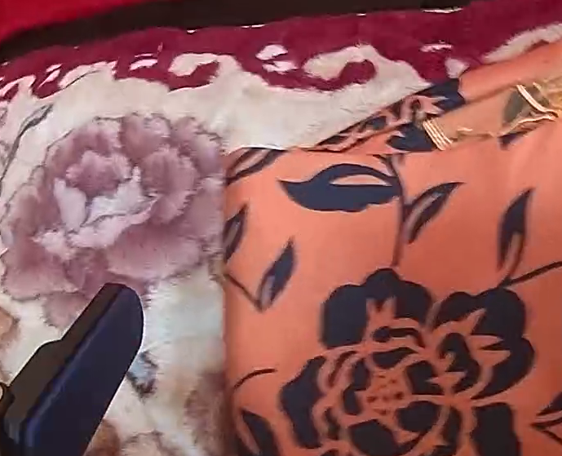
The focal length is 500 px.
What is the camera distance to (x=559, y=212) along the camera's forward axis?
0.14 meters

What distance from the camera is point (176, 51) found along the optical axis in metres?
0.33

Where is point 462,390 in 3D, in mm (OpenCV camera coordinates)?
(48, 47, 127)

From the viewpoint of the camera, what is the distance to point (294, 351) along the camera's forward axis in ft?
0.49

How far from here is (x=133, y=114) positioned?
0.29 metres

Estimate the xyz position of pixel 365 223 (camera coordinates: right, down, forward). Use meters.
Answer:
(0.028, -0.001, 0.166)

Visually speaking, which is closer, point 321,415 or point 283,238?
point 321,415

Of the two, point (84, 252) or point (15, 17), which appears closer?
point (84, 252)

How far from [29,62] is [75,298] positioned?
317mm

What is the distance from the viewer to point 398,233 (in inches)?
6.34

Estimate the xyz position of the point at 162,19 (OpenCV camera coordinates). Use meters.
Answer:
(-0.104, -0.170, 0.385)

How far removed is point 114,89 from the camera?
1.017 feet

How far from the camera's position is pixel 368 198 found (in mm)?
170

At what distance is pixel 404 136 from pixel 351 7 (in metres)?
0.18

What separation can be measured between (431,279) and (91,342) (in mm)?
101

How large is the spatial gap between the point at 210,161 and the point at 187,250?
0.05 meters

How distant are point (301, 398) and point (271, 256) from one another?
4.9cm

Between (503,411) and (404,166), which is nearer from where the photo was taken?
(503,411)

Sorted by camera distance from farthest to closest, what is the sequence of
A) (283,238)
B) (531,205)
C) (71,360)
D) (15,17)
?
1. (15,17)
2. (283,238)
3. (531,205)
4. (71,360)

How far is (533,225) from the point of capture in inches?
5.57

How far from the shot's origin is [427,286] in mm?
149

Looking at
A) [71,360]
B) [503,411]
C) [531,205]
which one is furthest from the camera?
[531,205]

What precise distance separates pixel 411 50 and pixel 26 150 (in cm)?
25.3
